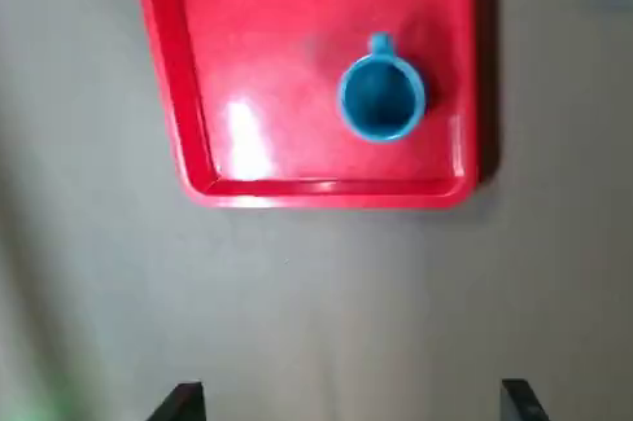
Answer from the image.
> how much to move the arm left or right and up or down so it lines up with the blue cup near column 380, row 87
The gripper is lined up with the blue cup near column 380, row 87 once it moves 0.4 centimeters to the right and 13.4 centimeters up.
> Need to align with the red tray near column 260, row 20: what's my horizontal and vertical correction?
To face the red tray near column 260, row 20 head-on, the hand should translate 12.0 centimeters to the left and 20.6 centimeters up.
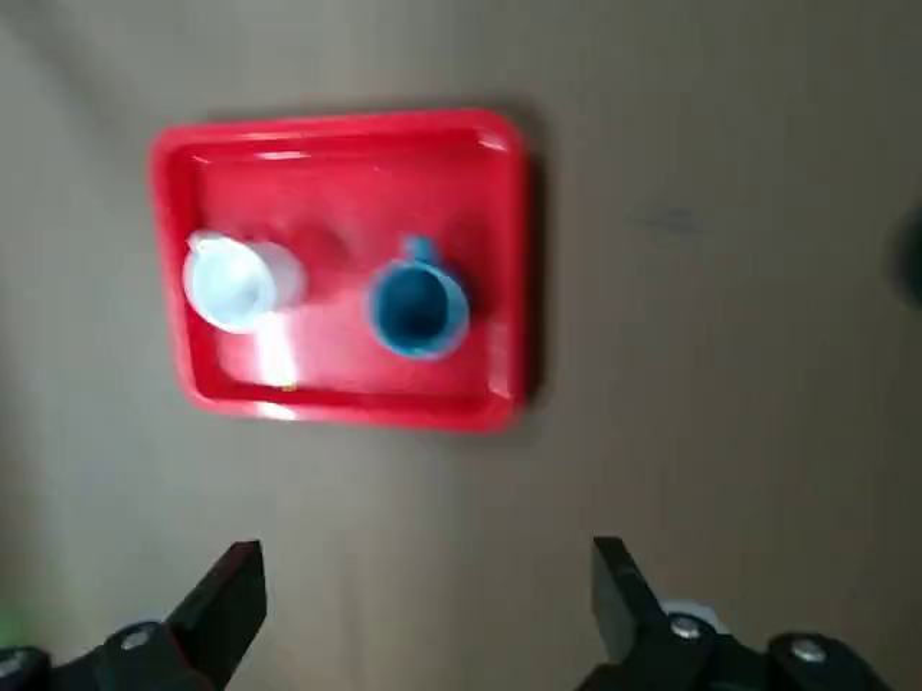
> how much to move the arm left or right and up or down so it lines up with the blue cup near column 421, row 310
The gripper is lined up with the blue cup near column 421, row 310 once it moves 2.9 centimeters to the left and 4.8 centimeters up.
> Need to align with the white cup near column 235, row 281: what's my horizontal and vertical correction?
To face the white cup near column 235, row 281 head-on, the hand should translate 18.9 centimeters to the left and 7.4 centimeters up.
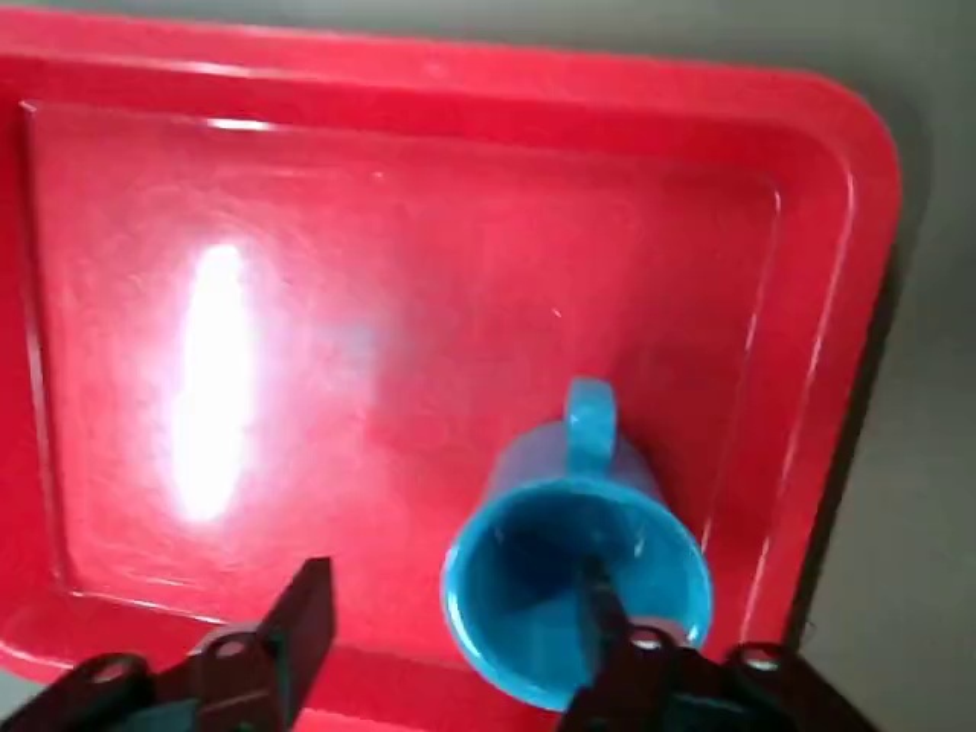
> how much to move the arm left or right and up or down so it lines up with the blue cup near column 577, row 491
The gripper is lined up with the blue cup near column 577, row 491 once it moves 3.3 centimeters to the right and 1.9 centimeters up.
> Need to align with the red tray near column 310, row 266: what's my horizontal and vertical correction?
To face the red tray near column 310, row 266 head-on, the hand should translate 6.1 centimeters to the left and 8.5 centimeters up.
